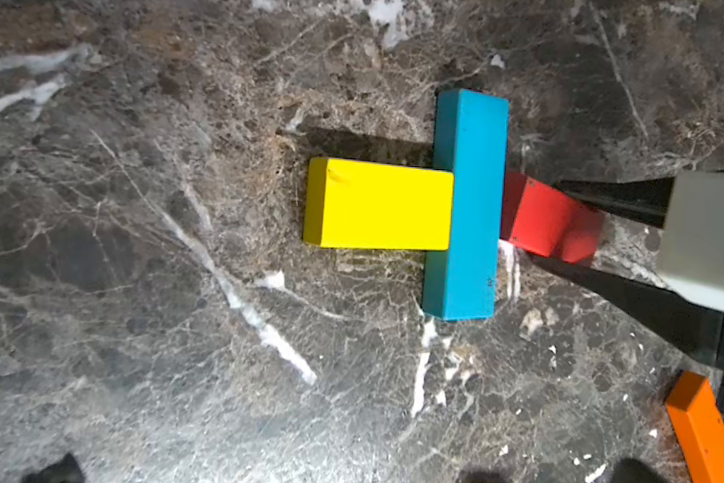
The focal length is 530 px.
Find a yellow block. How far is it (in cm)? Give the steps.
Position in the image: (376, 205)
Edge pixels: (375, 249), (382, 164)
Size in the image = sqrt((382 - 375)^2 + (249 - 164)^2) = 85 px
Actual size: about 3.0 cm
Distance from the camera = focal length * actual size / size in the image = 530 * 3.0 / 85 = 18.7 cm
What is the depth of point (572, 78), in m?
0.276
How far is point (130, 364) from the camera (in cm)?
17.0
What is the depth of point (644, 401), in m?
0.317
